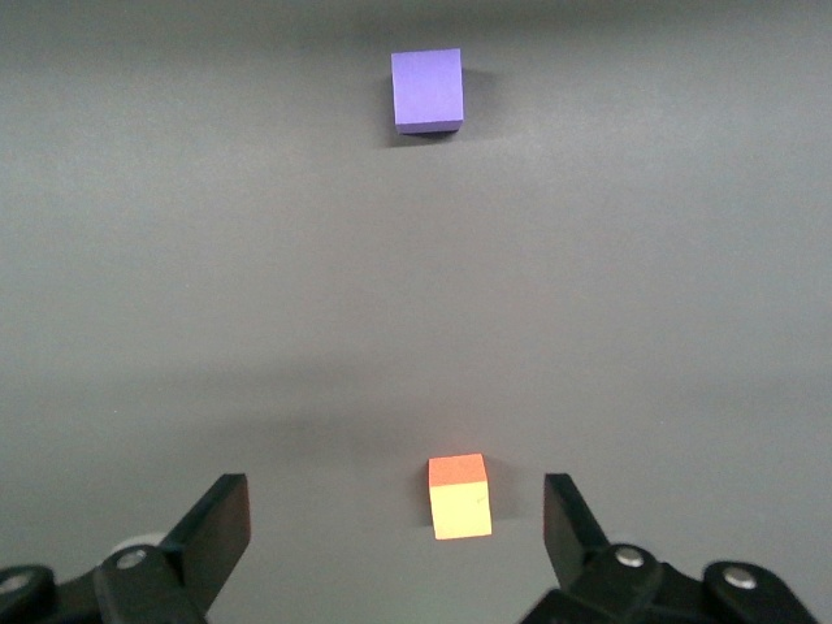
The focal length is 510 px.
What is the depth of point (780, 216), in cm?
51.0
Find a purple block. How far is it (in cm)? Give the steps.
Position in the image: (425, 77)
Endpoints: (394, 93), (462, 89)
Apparent span = √((462 - 394)² + (93 - 89)²) = 68 px
True span ≈ 5.9 cm
Distance = focal length · true span / apparent span = 510 · 5.9 / 68 = 44.2 cm
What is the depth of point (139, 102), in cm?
49.5
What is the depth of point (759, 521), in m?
0.578
